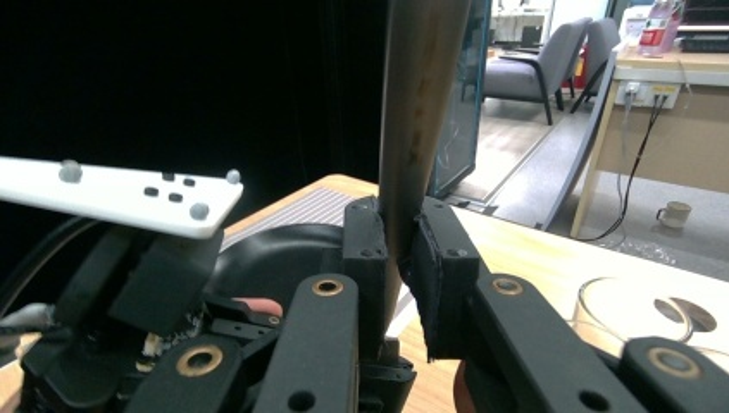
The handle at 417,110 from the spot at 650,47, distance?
1741 mm
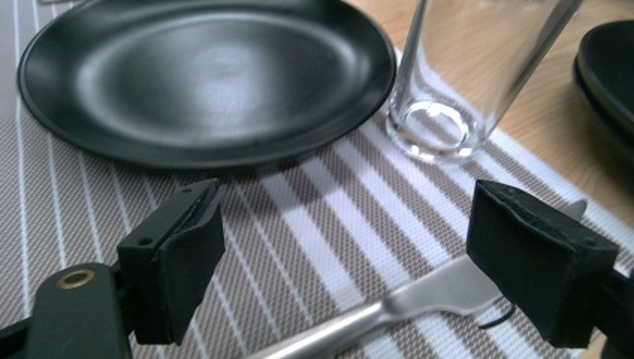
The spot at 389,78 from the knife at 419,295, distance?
116 mm
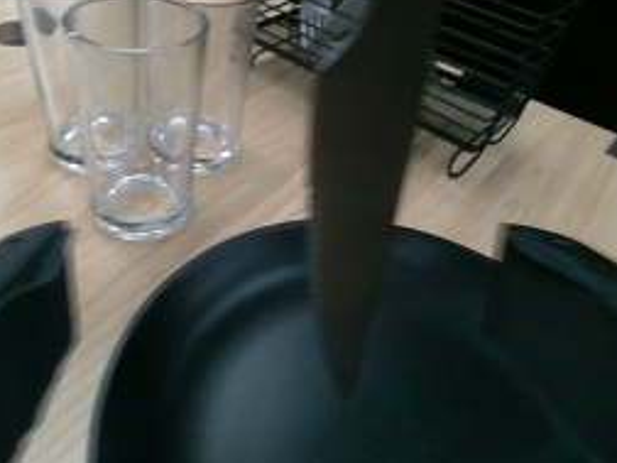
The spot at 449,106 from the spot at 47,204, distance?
289 mm
